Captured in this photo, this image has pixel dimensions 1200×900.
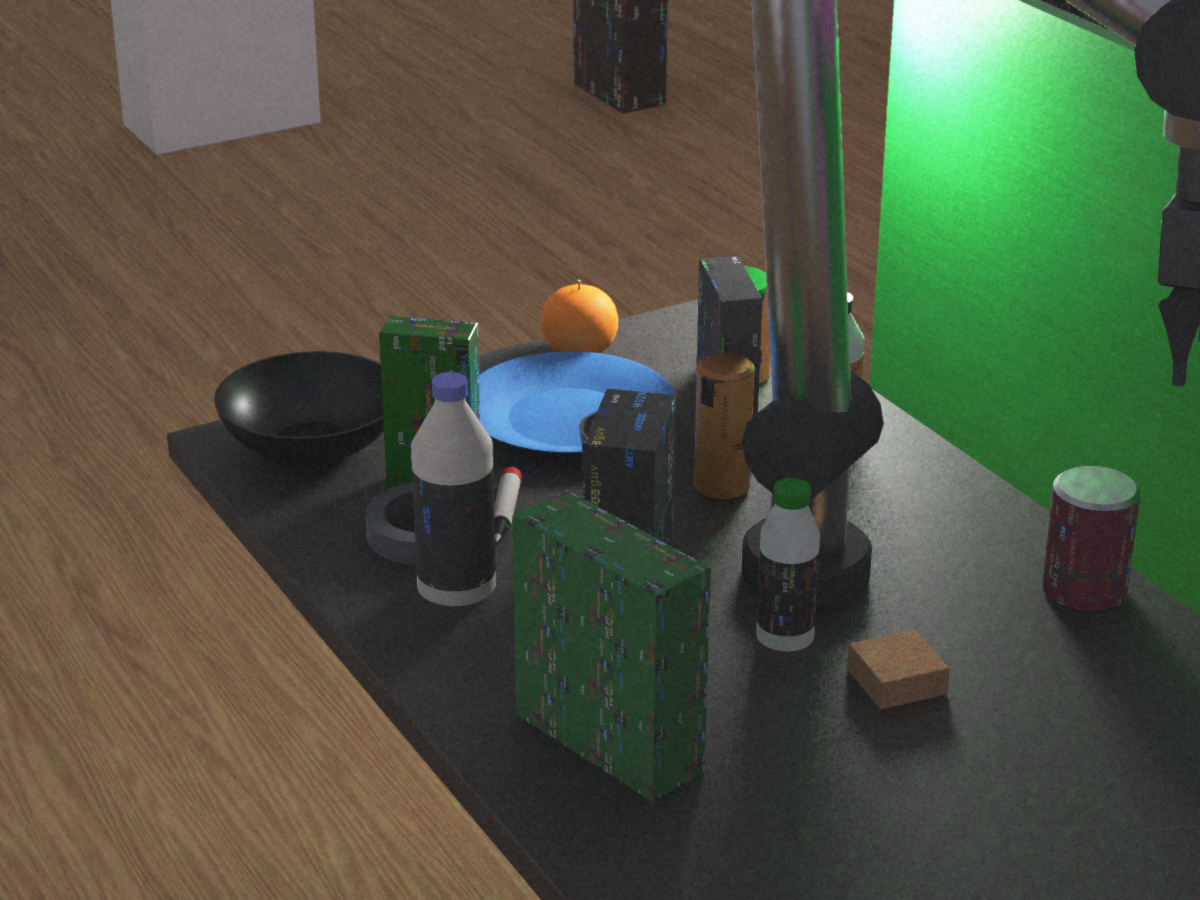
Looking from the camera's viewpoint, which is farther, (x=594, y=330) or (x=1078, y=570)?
(x=594, y=330)

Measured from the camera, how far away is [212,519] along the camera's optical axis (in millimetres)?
3664

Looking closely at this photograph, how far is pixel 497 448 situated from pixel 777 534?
43.8 centimetres

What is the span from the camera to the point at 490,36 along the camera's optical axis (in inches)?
223.27

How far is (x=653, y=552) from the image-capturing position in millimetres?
1739

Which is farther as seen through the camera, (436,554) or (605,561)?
(436,554)

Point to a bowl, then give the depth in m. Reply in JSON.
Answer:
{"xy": [304, 406], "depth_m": 2.318}

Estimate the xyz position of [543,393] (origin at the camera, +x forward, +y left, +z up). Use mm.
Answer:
(2359, 58, 58)

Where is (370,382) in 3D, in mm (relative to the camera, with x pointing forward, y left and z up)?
(2310, 229, 67)

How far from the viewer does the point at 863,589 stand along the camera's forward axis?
203.7cm

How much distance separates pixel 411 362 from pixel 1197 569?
826 millimetres

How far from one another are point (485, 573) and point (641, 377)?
0.411 metres

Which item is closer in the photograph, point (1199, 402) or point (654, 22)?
point (1199, 402)

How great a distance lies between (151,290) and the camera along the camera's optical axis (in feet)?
14.439

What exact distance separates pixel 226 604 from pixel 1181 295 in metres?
2.040

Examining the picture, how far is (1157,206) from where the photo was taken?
224.7 cm

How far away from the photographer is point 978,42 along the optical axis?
2427mm

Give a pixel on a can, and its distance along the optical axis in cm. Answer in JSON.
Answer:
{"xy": [1090, 539], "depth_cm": 197.2}

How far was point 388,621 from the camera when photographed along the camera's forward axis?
199.9 centimetres
